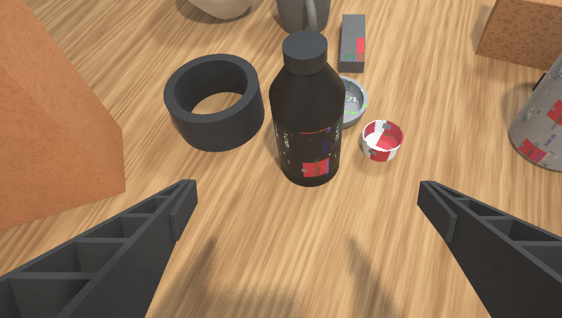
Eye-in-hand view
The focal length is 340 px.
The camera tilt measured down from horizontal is 56°.
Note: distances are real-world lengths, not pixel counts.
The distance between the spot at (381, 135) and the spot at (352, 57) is 10.6 centimetres.
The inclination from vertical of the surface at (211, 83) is 0°.
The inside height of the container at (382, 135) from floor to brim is 1.6 centimetres.
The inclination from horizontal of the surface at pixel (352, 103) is 0°.
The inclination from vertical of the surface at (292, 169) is 0°.
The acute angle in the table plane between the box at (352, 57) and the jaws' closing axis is 83°.
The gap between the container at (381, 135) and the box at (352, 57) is 8.9 centimetres.
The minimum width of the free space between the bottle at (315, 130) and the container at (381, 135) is 2.3 centimetres.
